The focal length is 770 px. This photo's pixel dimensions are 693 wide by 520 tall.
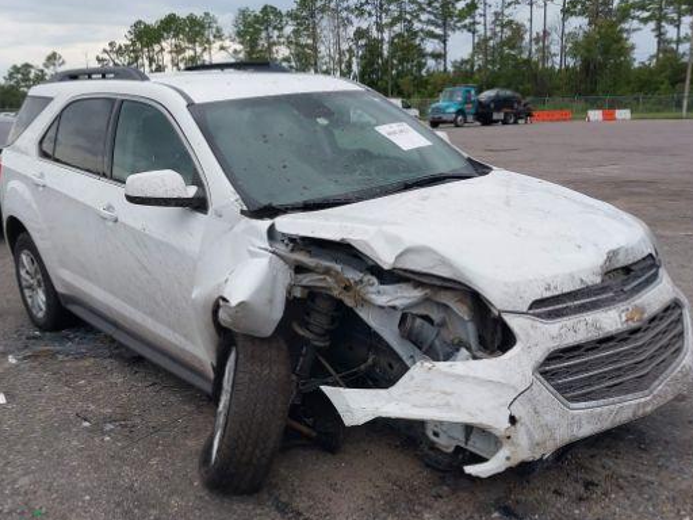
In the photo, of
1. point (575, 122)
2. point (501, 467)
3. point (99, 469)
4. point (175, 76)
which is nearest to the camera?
point (501, 467)

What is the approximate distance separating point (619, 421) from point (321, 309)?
1.29 metres

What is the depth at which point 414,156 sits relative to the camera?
4328 millimetres

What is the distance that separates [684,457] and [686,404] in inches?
24.1

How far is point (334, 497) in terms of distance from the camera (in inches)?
129

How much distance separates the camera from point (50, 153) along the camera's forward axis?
5247 mm

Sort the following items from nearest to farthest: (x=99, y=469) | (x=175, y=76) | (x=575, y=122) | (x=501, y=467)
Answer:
(x=501, y=467), (x=99, y=469), (x=175, y=76), (x=575, y=122)

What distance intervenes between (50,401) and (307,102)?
230 centimetres

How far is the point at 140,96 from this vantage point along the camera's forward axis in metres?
4.39

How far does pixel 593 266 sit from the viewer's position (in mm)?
3032

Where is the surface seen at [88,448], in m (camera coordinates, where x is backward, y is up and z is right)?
(-3.84, -0.95, -1.30)

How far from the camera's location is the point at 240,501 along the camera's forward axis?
10.7 feet

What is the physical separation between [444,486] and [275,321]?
3.40 ft

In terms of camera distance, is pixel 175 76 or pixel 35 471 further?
pixel 175 76

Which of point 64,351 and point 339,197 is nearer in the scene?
point 339,197

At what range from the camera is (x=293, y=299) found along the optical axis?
3.38m

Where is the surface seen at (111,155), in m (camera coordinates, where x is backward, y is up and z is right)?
(-4.52, 0.61, -1.38)

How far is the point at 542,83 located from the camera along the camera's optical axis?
68.5 meters

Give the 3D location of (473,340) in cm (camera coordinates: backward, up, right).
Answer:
(-289, -30, 48)

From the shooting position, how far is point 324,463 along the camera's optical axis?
3.57 meters

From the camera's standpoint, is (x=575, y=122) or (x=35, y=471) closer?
(x=35, y=471)

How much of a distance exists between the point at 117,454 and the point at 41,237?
6.78ft

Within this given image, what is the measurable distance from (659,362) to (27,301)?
4564mm
